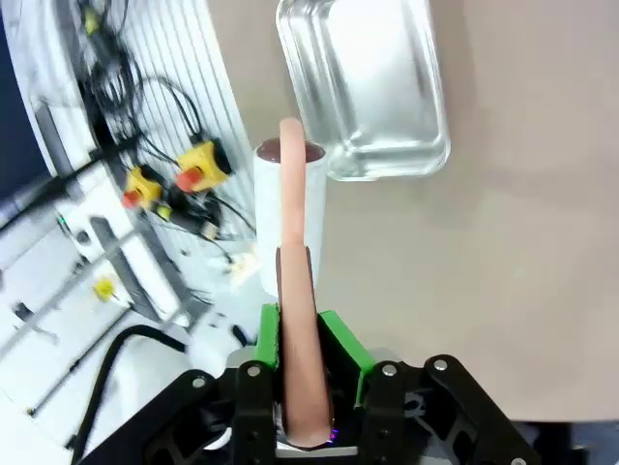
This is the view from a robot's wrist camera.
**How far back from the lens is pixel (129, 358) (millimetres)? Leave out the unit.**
533

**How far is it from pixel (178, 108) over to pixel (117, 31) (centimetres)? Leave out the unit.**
24.5

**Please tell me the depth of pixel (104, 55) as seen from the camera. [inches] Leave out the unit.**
22.4

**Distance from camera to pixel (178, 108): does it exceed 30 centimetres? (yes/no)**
Yes.

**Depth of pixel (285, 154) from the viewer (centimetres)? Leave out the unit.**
16.4

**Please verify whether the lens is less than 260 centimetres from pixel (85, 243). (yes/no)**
Yes.

